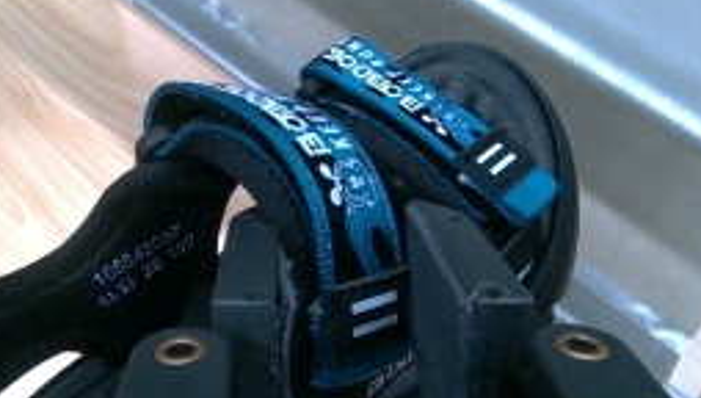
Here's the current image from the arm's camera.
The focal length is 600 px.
Of the two, the spot at pixel (647, 81) and the spot at pixel (114, 62), the one nearest the camera is the spot at pixel (647, 81).
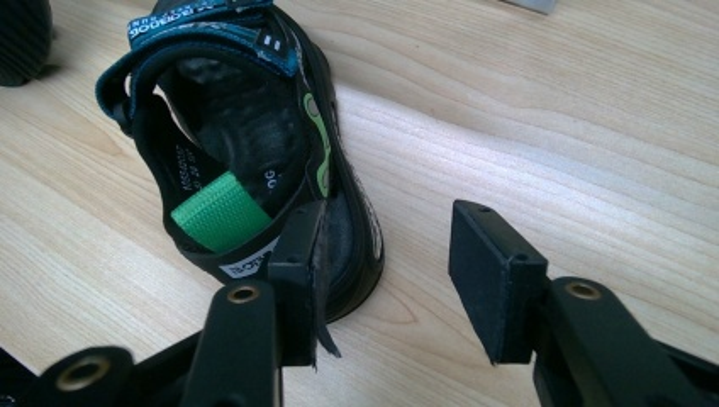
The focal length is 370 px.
Of the two, the spot at pixel (253, 180) and the spot at pixel (22, 33), the one nearest the camera is the spot at pixel (253, 180).
